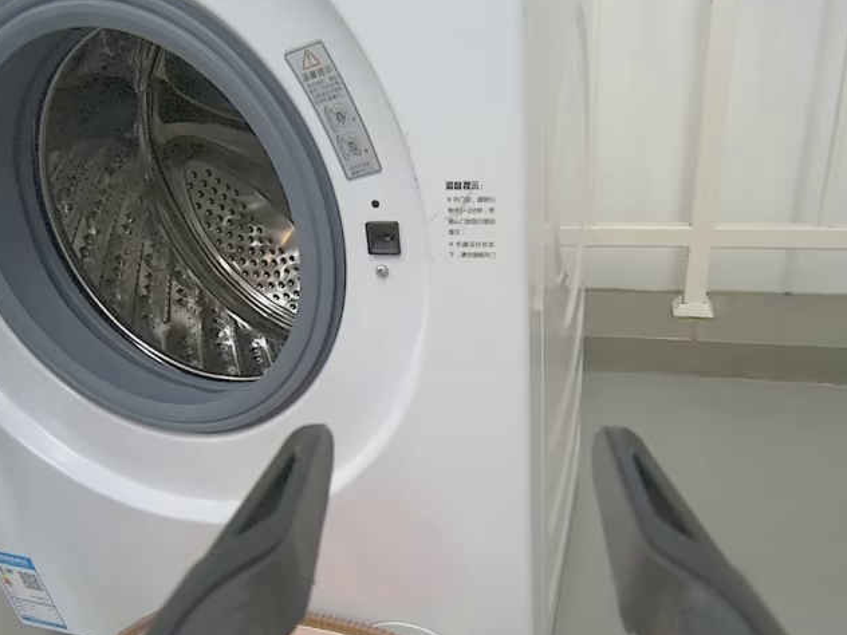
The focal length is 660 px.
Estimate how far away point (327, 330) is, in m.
0.46
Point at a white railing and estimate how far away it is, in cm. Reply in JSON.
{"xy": [701, 236], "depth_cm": 107.1}
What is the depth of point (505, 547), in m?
0.46
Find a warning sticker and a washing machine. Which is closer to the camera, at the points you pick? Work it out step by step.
Warning sticker: at (308, 59), depth ≈ 37.9 cm
Washing machine: at (129, 209), depth ≈ 70.7 cm
Comparison: 37.9 < 70.7
Closer: warning sticker
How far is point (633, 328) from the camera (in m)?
1.11
